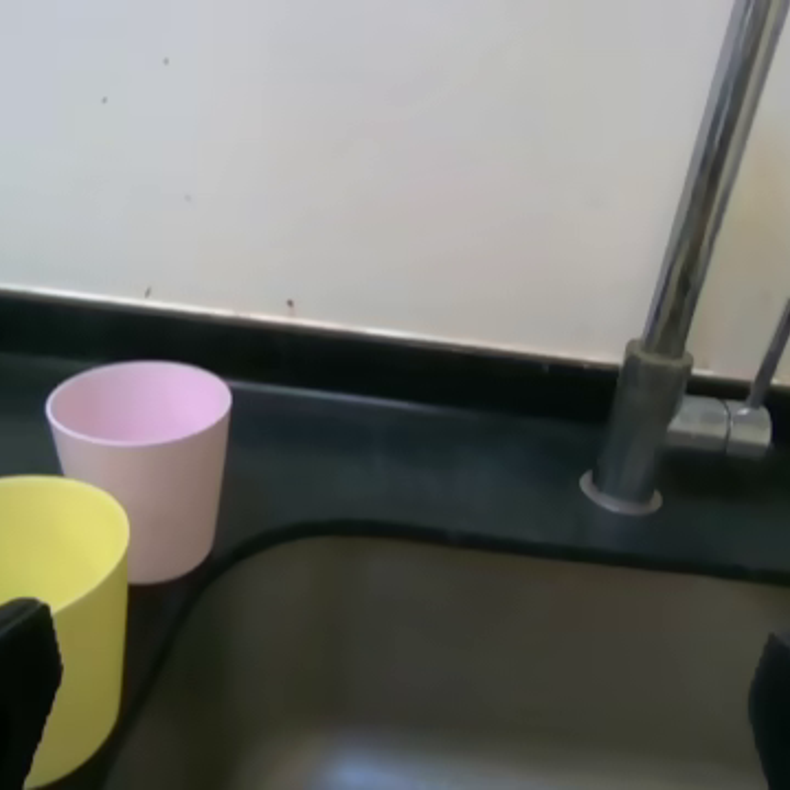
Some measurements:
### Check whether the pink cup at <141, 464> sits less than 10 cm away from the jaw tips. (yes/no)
no

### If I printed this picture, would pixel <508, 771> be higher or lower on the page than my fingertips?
lower

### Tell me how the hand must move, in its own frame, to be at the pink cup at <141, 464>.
11.1 cm to the left, 8.5 cm down, 17.5 cm forward

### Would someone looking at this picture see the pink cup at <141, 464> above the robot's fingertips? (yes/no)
yes

